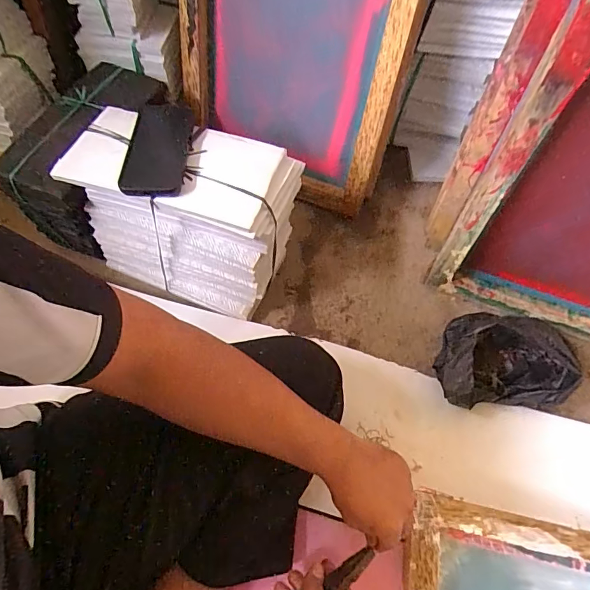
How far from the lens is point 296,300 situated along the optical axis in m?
0.748

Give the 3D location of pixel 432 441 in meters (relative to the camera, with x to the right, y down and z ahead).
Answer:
(0.205, 0.219, 0.631)

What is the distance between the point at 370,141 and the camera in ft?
2.310

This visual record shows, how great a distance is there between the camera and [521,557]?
0.556m

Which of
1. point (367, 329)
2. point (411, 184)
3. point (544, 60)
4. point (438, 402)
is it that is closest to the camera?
point (544, 60)

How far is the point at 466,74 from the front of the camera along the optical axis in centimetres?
72.9

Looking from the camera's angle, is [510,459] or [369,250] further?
[369,250]

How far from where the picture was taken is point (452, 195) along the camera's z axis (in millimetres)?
700

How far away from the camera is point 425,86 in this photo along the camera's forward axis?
78.2 cm

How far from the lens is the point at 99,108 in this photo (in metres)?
0.643

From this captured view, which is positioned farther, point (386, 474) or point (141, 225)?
point (141, 225)

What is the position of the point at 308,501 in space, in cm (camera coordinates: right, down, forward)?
(1.8, 28.3, 58.0)

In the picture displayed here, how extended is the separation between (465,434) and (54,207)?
714 millimetres

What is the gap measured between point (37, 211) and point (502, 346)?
0.735 m

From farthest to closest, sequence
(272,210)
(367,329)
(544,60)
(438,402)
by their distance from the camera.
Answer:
1. (367,329)
2. (438,402)
3. (272,210)
4. (544,60)

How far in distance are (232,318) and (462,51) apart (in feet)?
1.919

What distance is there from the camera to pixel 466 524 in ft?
1.772

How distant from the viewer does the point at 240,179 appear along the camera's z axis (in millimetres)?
567

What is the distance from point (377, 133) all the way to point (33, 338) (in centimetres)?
58.6

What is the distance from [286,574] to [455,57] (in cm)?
81.8

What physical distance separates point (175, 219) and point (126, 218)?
0.290 feet

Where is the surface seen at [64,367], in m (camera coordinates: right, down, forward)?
(-0.178, 0.056, 0.327)

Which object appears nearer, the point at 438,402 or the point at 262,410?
the point at 262,410
